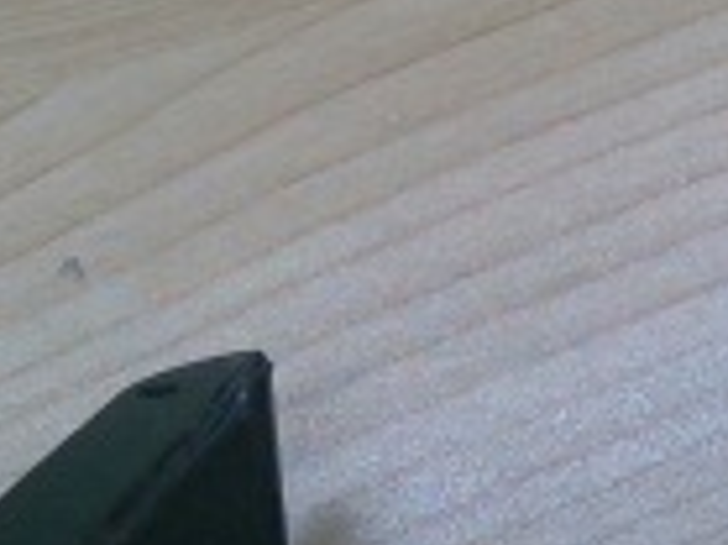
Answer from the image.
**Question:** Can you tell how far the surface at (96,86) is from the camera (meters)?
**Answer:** Looks like 0.143 meters.

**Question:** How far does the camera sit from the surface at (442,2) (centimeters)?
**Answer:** Somewhere near 14.3 centimeters.

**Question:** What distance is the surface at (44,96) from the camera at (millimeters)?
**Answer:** Close to 143 millimeters.

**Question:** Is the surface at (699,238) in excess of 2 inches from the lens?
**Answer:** yes

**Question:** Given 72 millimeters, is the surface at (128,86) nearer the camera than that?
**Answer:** no

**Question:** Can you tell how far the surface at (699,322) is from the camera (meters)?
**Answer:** I'd estimate 0.113 meters.

